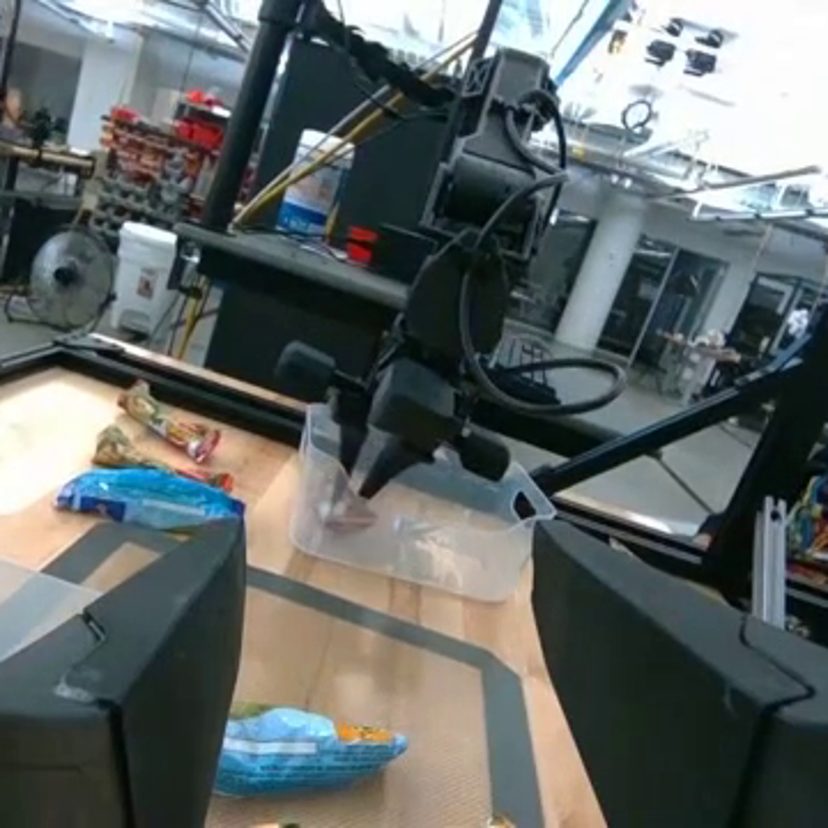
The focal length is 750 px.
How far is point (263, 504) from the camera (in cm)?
63.6
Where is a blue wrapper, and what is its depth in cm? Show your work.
Pixel: (155, 497)
Edges: (71, 482), (240, 515)
Size in pixels = √((240 − 71)² + (515 − 482)²) = 172 px
Actual size ≈ 12.5 cm
Depth = focal length × actual size ÷ size in pixels = 750 × 12.5 ÷ 172 = 54.5 cm
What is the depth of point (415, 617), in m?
0.532
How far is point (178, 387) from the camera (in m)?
0.875
